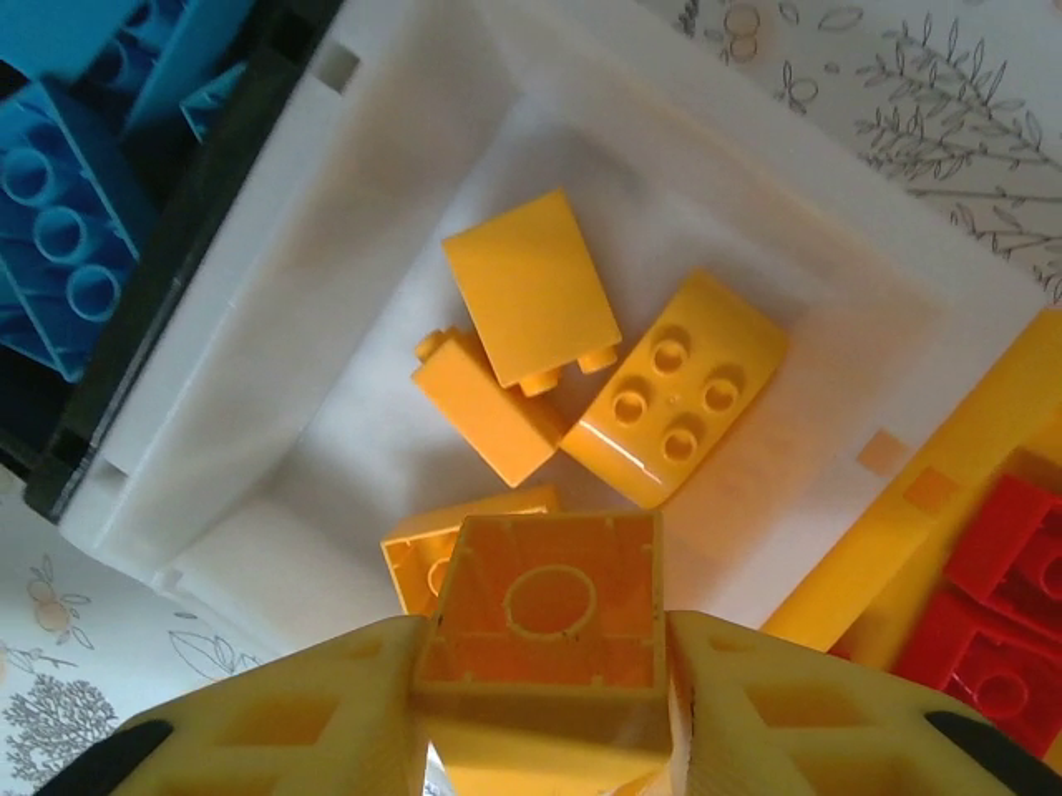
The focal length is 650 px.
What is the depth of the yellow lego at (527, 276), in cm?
15.4
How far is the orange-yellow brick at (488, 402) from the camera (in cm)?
17.2
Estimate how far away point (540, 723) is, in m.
0.079
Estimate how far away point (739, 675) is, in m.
0.071
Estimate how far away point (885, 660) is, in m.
0.180
